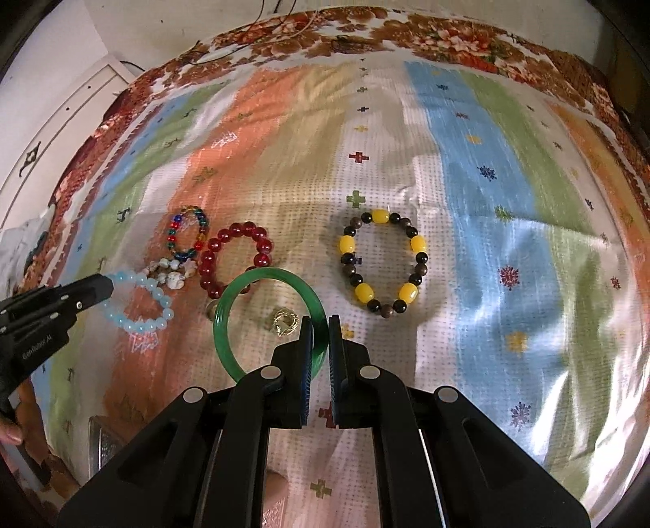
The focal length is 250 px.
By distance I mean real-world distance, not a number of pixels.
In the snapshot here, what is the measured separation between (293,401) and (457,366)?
131 millimetres

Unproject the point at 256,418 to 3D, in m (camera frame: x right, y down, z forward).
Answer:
(-0.019, 0.042, 0.058)

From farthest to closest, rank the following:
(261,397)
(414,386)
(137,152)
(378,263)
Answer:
(137,152), (378,263), (414,386), (261,397)

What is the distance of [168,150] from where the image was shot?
335mm

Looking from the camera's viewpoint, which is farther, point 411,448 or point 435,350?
point 435,350

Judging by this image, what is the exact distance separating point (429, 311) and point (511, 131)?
308 millimetres

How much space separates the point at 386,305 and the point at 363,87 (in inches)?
13.35

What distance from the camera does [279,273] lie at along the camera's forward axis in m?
0.13

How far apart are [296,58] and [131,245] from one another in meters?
0.52

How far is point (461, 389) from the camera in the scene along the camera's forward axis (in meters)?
0.14

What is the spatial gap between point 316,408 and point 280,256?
4.79 inches

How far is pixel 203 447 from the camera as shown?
51 millimetres

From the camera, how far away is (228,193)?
0.819 ft

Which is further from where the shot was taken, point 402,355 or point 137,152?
point 137,152

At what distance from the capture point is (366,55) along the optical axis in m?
0.39

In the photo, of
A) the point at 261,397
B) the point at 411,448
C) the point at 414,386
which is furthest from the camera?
the point at 414,386

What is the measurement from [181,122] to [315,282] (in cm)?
43.9

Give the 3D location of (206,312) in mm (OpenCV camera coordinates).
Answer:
(-99, 39, 193)

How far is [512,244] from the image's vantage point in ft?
0.59

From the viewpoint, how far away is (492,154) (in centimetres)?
22.3

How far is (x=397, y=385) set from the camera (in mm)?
71

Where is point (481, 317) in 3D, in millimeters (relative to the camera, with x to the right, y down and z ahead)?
(120, 39, 161)
